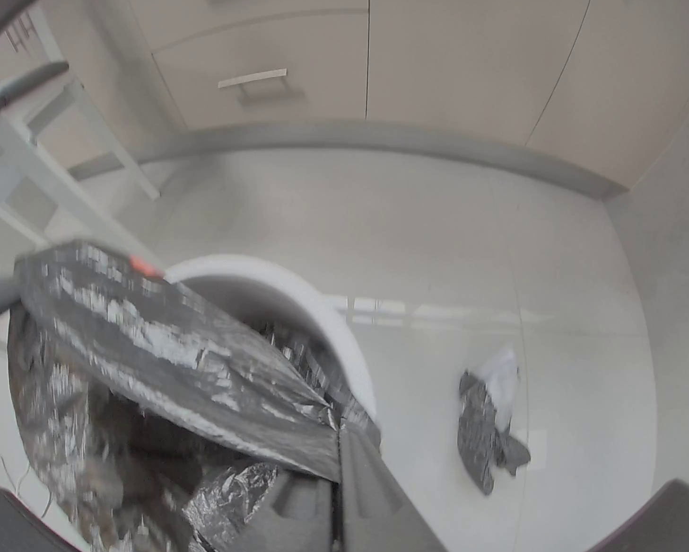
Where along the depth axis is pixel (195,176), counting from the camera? 59.5 cm
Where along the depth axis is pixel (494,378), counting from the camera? 29.6 cm
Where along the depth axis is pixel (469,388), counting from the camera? 32.0 cm
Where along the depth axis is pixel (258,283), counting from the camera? 16.5 cm
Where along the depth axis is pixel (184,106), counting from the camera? 45.7 cm
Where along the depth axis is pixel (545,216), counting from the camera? 51.5 cm
